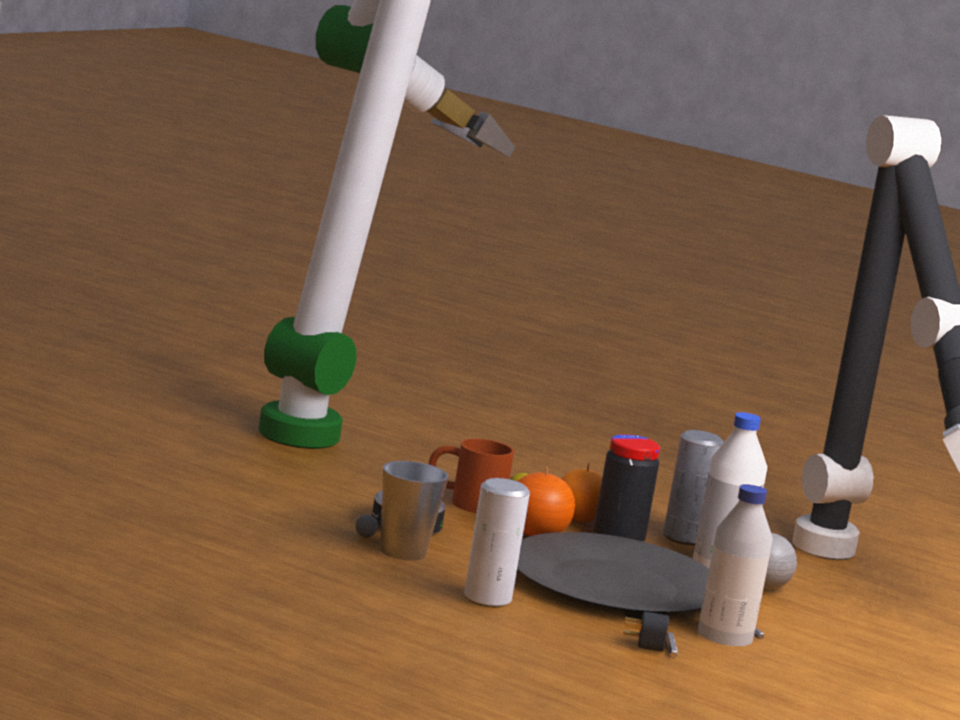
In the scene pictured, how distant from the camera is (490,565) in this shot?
8.513 feet

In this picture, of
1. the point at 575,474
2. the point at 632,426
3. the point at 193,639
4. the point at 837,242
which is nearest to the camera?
the point at 193,639

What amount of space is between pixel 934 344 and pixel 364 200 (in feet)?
2.432

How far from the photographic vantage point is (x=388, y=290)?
4.021 metres

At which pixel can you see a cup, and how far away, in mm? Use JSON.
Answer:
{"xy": [410, 508], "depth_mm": 2694}

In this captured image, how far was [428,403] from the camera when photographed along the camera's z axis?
3375 millimetres

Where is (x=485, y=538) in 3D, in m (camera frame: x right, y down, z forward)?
(0.006, 0.193, 2.591)

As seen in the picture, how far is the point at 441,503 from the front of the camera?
2.826 meters

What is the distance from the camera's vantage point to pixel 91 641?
92.29 inches

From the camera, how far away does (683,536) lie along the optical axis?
9.599 ft

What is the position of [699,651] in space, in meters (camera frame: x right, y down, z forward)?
(0.237, 0.314, 2.580)

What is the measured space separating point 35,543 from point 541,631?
0.554m

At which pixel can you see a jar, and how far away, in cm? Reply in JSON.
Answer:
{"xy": [627, 487], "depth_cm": 286.5}

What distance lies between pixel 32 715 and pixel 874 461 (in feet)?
5.326

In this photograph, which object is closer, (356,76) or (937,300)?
(937,300)

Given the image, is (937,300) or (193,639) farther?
(937,300)

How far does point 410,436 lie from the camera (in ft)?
10.506

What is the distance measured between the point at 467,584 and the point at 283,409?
56.2 cm

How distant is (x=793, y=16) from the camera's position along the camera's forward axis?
234.78 inches
